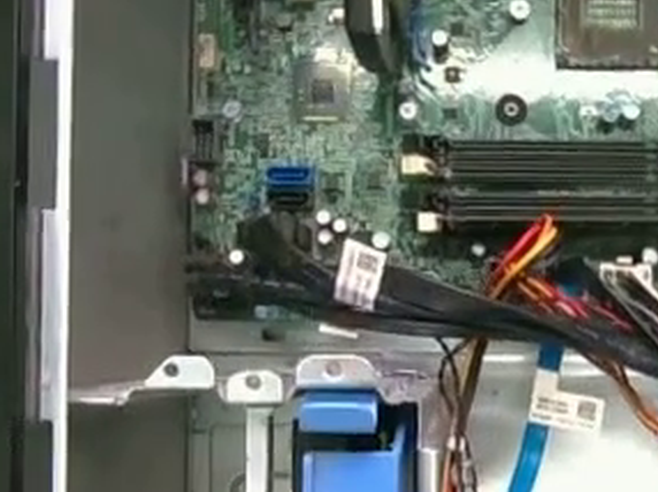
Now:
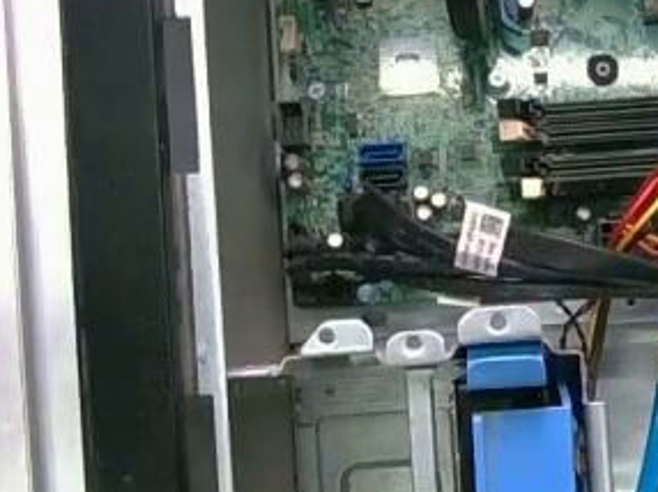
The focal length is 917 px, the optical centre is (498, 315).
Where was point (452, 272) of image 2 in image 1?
[332, 303]
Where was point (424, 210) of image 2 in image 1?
[325, 234]
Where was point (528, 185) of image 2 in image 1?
[424, 219]
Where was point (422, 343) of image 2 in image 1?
[261, 383]
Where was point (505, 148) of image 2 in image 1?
[407, 180]
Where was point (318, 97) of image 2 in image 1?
[232, 116]
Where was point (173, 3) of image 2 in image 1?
[42, 43]
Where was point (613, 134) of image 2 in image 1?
[515, 174]
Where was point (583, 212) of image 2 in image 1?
[478, 248]
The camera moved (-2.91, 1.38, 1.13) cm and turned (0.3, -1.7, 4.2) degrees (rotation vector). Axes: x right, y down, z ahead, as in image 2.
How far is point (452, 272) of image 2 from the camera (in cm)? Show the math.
In image 1: (332, 303)
Lens distortion: small
With the camera's turn undone = (332, 303) rotated by (-0.3, 1.7, -4.2) degrees = (360, 319)
Parallax in x = 360 − 452 = -92 px
Pixels from centre = 360 − 498 = -138 px
Depth = (focal length × move right − pixels from centre × move ahead) ÷ parallax = (917 × (-2.91) − (-138) × 1.13) ÷ (-92) = (-2668.47 − (-155.94)) ÷ (-92) = -2512.53 ÷ (-92) = 27.3 cm
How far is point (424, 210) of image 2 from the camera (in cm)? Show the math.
In image 1: (325, 234)
Lens distortion: small
With the camera's turn undone = (325, 234) rotated by (-0.3, 1.7, -4.2) degrees = (348, 251)
Parallax in x = 348 − 424 = -76 px
Pixels from centre = 348 − 498 = -150 px
Depth = (focal length × move right − pixels from centre × move ahead) ÷ parallax = (917 × (-2.91) − (-150) × 1.13) ÷ (-76) = (-2668.47 − (-169.5)) ÷ (-76) = -2498.97 ÷ (-76) = 32.9 cm
